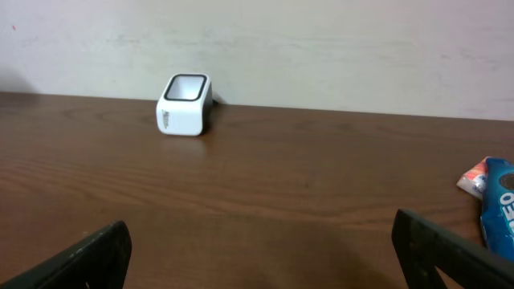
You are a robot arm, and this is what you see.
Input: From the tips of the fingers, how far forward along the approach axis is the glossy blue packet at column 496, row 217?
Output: approximately 15.9 centimetres
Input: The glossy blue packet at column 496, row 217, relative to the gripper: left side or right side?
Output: right
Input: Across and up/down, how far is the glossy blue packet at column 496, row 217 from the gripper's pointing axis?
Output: right by 27.0 centimetres, down by 12.5 centimetres
